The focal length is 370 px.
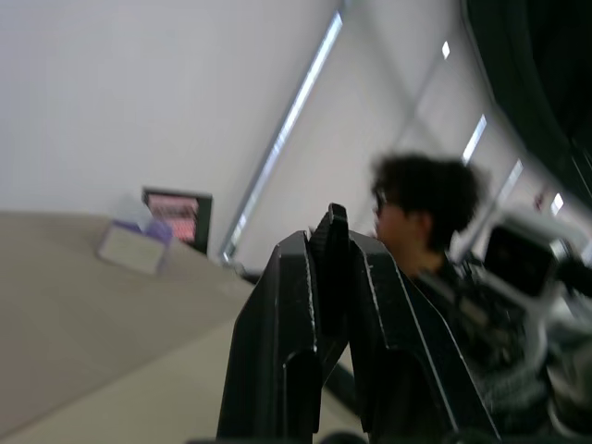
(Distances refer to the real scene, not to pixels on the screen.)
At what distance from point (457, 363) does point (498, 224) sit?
0.648ft

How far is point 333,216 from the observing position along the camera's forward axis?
8.0cm

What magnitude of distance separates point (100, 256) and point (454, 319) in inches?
22.18

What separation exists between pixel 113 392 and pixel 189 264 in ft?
1.444

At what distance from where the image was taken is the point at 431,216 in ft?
2.769

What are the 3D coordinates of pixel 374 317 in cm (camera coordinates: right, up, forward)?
(1.4, -1.7, 6.3)

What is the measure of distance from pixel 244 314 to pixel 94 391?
0.345m

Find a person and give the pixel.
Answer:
[435,249]

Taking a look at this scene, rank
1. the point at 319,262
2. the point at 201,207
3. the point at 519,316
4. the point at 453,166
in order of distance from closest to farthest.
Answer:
the point at 319,262, the point at 519,316, the point at 453,166, the point at 201,207

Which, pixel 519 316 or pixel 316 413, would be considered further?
pixel 519 316

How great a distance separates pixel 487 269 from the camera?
0.238 m

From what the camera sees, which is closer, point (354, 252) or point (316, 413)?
point (316, 413)

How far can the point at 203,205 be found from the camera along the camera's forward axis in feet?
3.622

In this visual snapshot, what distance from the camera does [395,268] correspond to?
7.5cm

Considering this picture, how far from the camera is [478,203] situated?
0.868 metres

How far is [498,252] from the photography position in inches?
9.18

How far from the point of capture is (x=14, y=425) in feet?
0.888

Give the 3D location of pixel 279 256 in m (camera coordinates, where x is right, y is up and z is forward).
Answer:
(-0.003, -0.008, 0.080)
